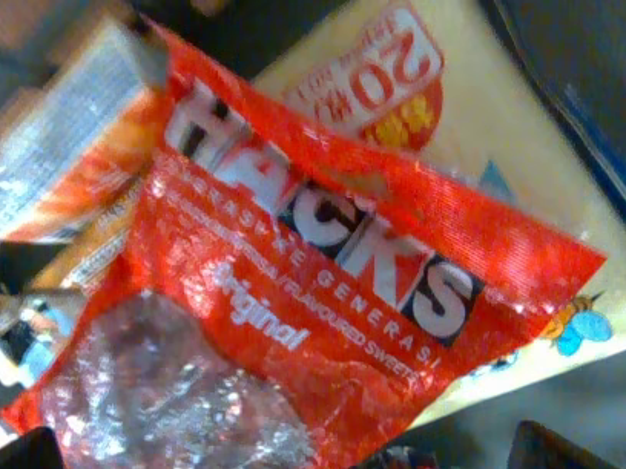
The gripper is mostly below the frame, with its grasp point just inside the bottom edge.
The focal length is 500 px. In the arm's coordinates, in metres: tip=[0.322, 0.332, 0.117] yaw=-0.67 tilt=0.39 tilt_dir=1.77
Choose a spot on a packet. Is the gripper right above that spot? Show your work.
Packet: at (335, 278)
Where the gripper would land: (324, 387)
Error right in the picture ~ 0.002 m
Error up in the picture ~ 0.028 m
Picture right, in the arm's axes = (cos(yaw), sin(yaw)) = (cos(-0.67), sin(-0.67)) = (0.784, -0.621)
Picture up, in the arm's axes = (-sin(yaw), cos(yaw)) = (0.621, 0.784)
Move = error right * picture right + error up * picture up = 0.002 * (0.784, -0.621) + 0.028 * (0.621, 0.784) = (0.019, 0.021) m
New position = tip + move = (0.322, 0.332) + (0.019, 0.021) = (0.341, 0.353) m
Distance to move = sqrt(0.019**2 + 0.021**2) = 0.028 m
Lined up (within 0.02 m)? 0.028 >= 0.02, so no
